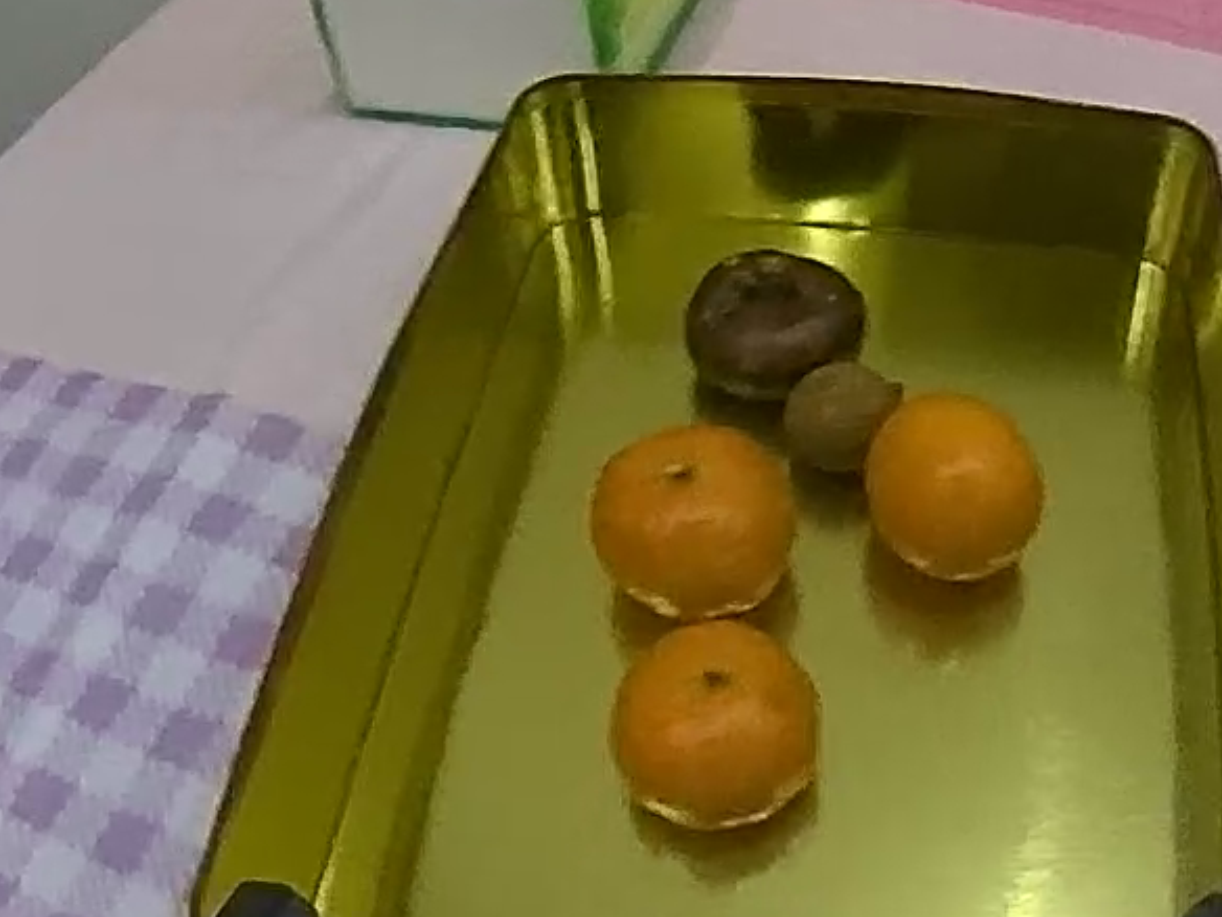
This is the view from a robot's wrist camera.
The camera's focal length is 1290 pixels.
In the photo, the gold tin tray at (1055, 756) appears, relative to the dark brown fruit at (764, 321), more to the right.
To place the gold tin tray at (1055, 756) at the orange at (718, 719), the robot would have to move it horizontally to the left in the image.
Along the image's vertical axis, the gold tin tray at (1055, 756) is displaced from the dark brown fruit at (764, 321) in this direction: down.
The orange at (718, 719) is the target; the vertical direction the dark brown fruit at (764, 321) needs to travel in the image is down.
